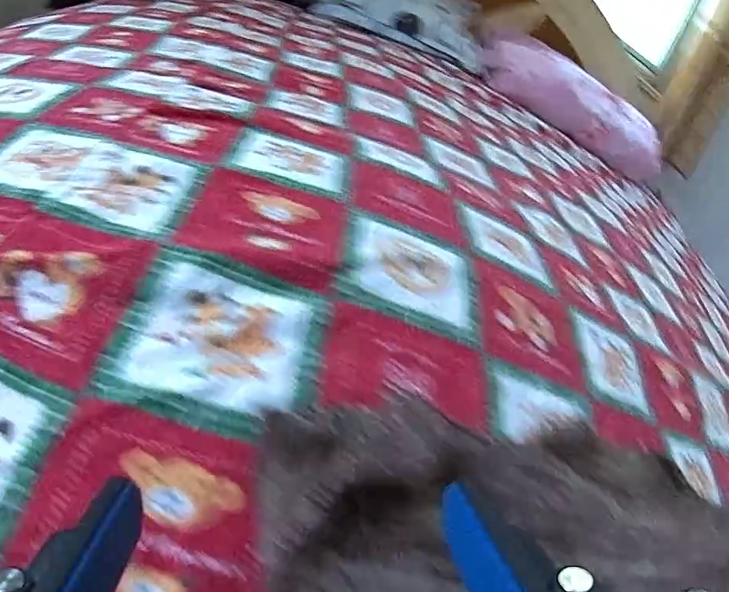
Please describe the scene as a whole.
A bed is spread with a patchwork-style blanket decorated with teddy bears, and pillows rest at its far end near a wooden headboard. A brown, furry item lies in the foreground between the two fingers of a gripper. Bright light enters at the upper right, beside a tan curtain.
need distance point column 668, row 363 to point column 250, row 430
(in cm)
Around 42.2cm.
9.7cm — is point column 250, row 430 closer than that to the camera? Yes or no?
No.
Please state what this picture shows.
The picture shows a bed covered with a red, white and green checked teddy bear blanket, with a brown furry item in front of a gripper and pillows at the far end.
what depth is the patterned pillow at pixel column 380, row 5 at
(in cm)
110.2cm or so.
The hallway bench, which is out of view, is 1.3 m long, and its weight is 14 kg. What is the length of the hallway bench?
The hallway bench is 1.3 m long.
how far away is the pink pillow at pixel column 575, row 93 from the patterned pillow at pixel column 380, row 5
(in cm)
The distance is about 56.2cm.
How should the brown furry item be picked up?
Pinch a fold gently and lift.
